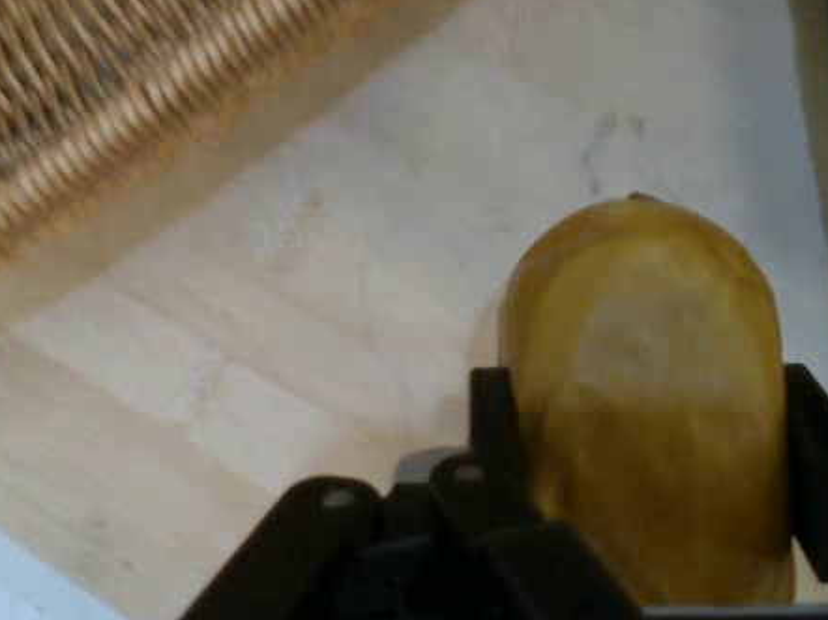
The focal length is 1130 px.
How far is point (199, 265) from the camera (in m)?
0.309
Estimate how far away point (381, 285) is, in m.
0.297
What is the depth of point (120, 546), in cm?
30.2
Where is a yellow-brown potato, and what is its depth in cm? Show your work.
Position in the image: (639, 324)
Endpoints: (518, 409), (784, 397)
Apparent size = sqrt((784 - 518)^2 + (409 - 397)^2) = 266 px
Physical size: about 4.0 cm
Depth = focal length * physical size / apparent size = 1130 * 4.0 / 266 = 17.0 cm
